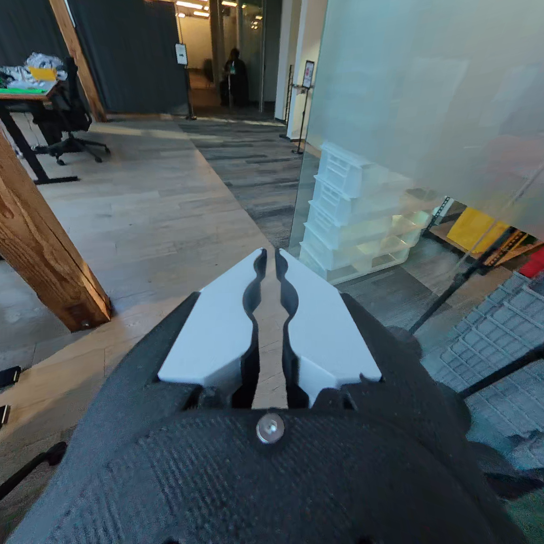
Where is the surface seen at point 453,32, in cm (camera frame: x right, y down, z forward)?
(48.3, -63.6, 60.7)

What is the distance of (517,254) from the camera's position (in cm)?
205.5

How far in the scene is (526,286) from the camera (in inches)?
34.37

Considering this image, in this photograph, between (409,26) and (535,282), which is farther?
(535,282)

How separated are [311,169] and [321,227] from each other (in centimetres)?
36.2

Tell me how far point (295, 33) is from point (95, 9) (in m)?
3.631

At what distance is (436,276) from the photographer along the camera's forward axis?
189.0cm

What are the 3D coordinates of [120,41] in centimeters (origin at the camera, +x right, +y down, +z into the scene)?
(-285.1, -433.0, 428.8)

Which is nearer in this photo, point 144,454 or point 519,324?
point 144,454

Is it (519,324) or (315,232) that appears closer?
(519,324)

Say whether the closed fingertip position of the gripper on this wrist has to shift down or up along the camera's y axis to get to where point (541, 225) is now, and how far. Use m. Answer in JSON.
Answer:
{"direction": "up", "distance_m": 0.098}

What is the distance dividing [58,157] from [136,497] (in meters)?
4.308

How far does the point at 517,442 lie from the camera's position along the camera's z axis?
40.65 inches

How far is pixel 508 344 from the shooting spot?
95.7 cm

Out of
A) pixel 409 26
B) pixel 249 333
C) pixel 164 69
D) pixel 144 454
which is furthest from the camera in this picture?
pixel 164 69

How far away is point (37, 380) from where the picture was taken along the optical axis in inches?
42.22

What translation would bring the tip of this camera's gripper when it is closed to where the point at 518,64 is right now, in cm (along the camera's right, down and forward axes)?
(56.6, -46.2, 37.1)

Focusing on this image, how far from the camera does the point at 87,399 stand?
1032 mm

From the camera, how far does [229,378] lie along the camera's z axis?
0.067 m

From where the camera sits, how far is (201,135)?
4403 millimetres

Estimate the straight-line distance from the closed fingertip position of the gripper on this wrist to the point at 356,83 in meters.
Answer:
1.096

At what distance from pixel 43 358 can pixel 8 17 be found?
20.160 feet

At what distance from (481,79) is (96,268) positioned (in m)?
2.109

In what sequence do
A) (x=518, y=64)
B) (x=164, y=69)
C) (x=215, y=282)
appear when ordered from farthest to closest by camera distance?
(x=164, y=69) → (x=518, y=64) → (x=215, y=282)

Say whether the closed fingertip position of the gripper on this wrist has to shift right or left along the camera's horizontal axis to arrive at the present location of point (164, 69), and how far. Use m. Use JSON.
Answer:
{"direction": "left", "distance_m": 2.213}

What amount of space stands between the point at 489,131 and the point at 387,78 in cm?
39.9

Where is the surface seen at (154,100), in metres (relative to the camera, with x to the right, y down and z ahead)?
(-2.562, -3.758, 4.992)
